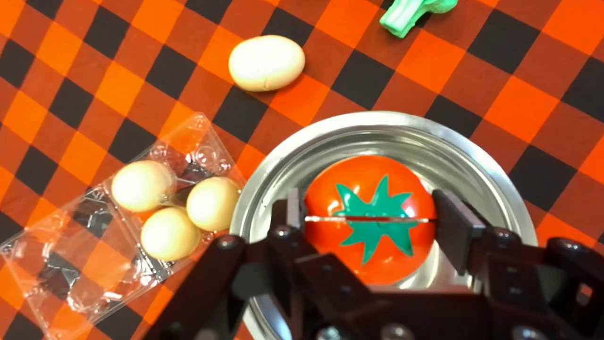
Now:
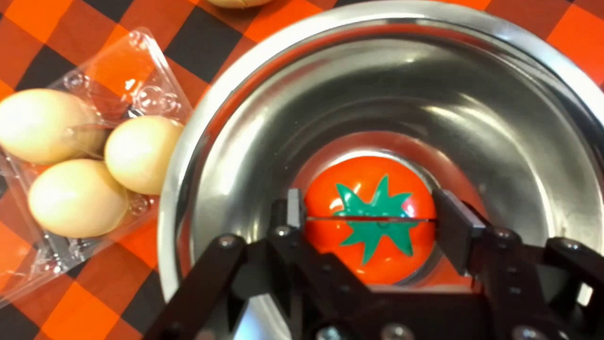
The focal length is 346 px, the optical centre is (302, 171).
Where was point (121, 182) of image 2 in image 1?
[195, 223]
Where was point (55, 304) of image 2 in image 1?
[150, 301]
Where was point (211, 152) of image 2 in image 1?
[258, 205]
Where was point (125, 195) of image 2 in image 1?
[198, 231]
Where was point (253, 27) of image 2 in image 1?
[275, 100]
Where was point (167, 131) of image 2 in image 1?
[225, 187]
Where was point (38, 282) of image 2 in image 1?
[144, 288]
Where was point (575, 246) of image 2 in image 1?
on the gripper
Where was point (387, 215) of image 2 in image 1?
moved
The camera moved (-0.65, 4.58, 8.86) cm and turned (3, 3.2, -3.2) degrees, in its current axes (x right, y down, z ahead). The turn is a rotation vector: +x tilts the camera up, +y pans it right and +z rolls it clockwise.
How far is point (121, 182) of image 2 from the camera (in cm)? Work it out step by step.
Same point in image 1: (195, 223)
Lens distortion: small
Without the rotation = (195, 223) rotated by (-3, -3.2, 3.2) degrees = (169, 236)
Parallax in y = 236 − 182 = 54 px
Pixels from centre = 236 − 171 = 65 px
Depth = (focal length × move down − pixels from centre × move ahead) / parallax = (346 × 4.58 − 65 × 8.86) / 54 = (1584.68 − 575.9) / 54 = 1008.78 / 54 = 18.7 cm
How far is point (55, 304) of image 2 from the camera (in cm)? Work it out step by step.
Same point in image 1: (150, 301)
Lens distortion: small
Without the rotation = (150, 301) rotated by (-3, -3.2, 3.2) degrees = (115, 316)
Parallax in x = 115 − 55 = 60 px
Pixels from centre = 115 − 302 = -187 px
Depth = (focal length × move right − pixels from centre × move ahead) / parallax = (346 × (-0.65) − (-187) × 8.86) / 60 = (-224.9 − (-1656.82)) / 60 = 1431.92 / 60 = 23.9 cm
